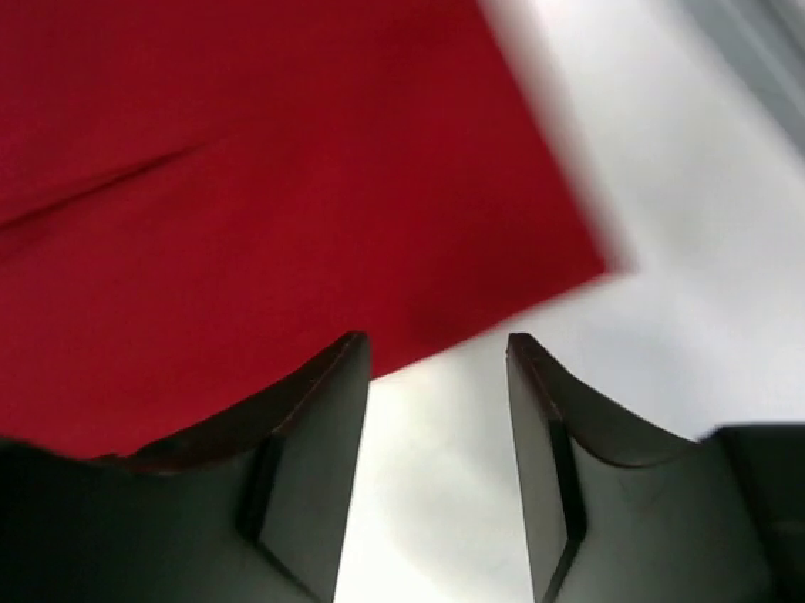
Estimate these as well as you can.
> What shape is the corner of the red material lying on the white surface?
Roughly a right angle
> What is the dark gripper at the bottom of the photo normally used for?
Gripping and holding objects
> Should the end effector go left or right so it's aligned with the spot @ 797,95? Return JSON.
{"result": "right"}
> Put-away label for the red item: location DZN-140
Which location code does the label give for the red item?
The label gives the location code DZN-140.
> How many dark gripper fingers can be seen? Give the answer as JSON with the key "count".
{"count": 2}
